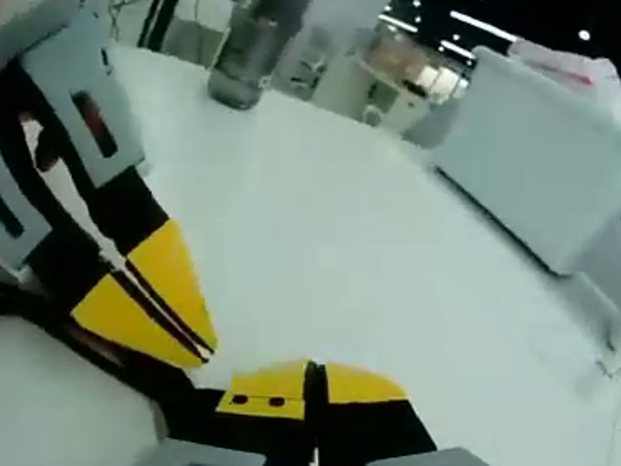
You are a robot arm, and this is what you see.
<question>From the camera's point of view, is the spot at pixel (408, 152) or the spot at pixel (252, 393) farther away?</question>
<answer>spot at pixel (408, 152)</answer>
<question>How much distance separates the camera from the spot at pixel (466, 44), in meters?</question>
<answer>4.201</answer>
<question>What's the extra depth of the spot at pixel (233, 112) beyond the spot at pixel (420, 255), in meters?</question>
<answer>0.075</answer>
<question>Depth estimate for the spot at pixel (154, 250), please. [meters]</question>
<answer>0.109</answer>
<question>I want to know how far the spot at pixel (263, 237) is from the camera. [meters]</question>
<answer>0.234</answer>
